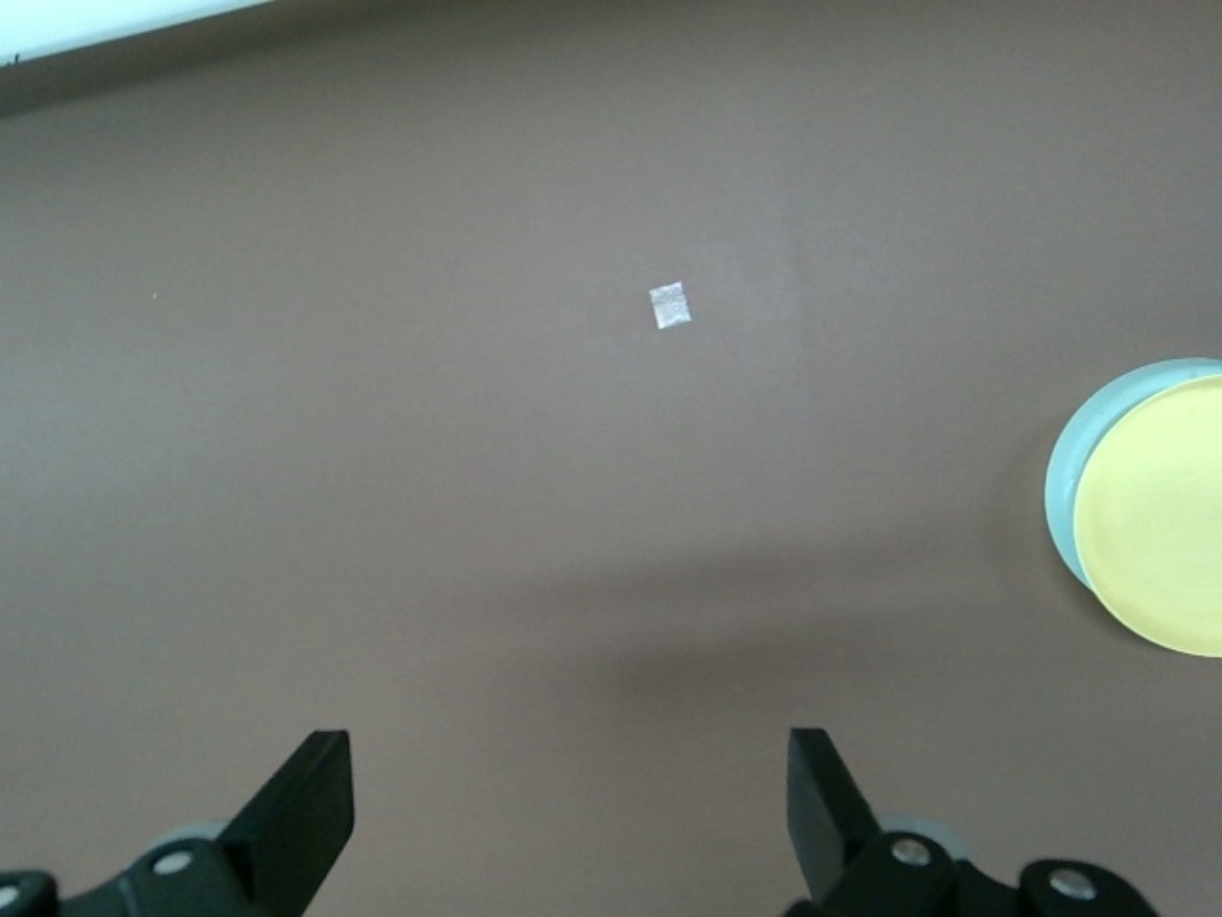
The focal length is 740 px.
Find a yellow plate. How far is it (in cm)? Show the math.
Pixel: (1148, 511)
Endpoints: (1148, 400), (1148, 639)
Span in pixels = 639 − 400 = 239 px
True span ≈ 16.5 cm
Depth = focal length × true span ÷ span in pixels = 740 × 16.5 ÷ 239 = 51.1 cm
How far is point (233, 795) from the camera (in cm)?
63.1
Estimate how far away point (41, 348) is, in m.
0.61
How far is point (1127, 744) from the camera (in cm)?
52.8
